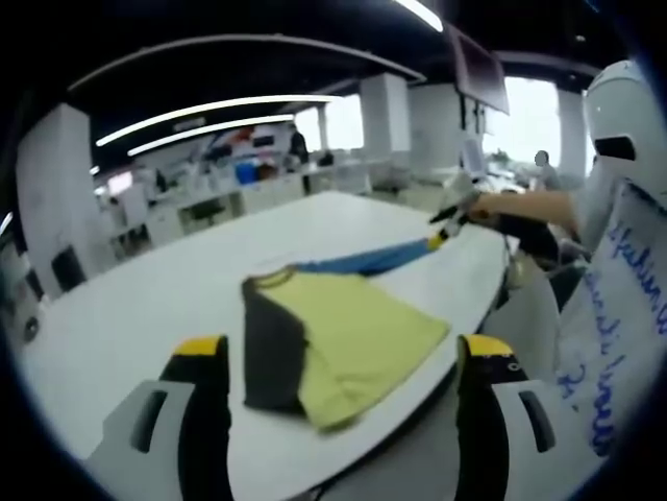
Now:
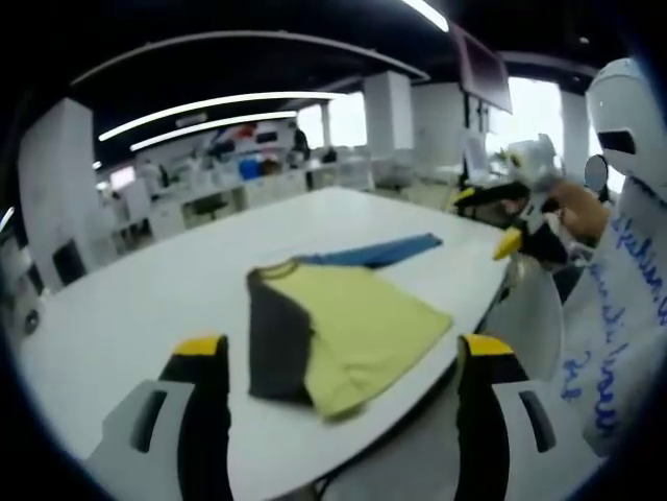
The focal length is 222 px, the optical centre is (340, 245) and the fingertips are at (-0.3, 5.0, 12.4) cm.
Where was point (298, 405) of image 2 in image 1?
[293, 416]
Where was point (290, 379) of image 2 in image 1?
[283, 390]
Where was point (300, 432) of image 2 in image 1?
[295, 443]
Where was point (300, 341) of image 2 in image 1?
[294, 352]
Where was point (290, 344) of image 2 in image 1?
[283, 356]
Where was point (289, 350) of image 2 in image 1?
[283, 361]
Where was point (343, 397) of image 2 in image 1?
[337, 408]
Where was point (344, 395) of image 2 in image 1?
[338, 406]
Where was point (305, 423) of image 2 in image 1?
[300, 434]
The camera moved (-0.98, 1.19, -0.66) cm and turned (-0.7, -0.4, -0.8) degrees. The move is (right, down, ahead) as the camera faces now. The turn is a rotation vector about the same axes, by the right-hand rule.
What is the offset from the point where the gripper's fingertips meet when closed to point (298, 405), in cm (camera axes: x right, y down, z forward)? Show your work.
Match in image 1: (293, 416)
Lens distortion: too large to triangulate
Estimated depth ≈ 25.5 cm
Right of the camera ≈ -6.1 cm
Down from the camera ≈ 23.1 cm
Offset = (right, down, depth) - fingertips = (-6.1, 23.1, 25.5) - (-0.3, 5.0, 12.4) = (-5.8, 18.1, 13.1) cm
If I closed now, would that point be between the fingertips? no
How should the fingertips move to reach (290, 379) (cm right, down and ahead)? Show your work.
Match in image 1: (283, 390)
Lens distortion: too large to triangulate
Estimated depth ≈ 27.6 cm
Right of the camera ≈ -7.4 cm
Down from the camera ≈ 19.6 cm
Offset = (right, down, depth) - fingertips = (-7.4, 19.6, 27.6) - (-0.3, 5.0, 12.4) = (-7.1, 14.6, 15.2) cm
If I closed now, would that point be between the fingertips? no
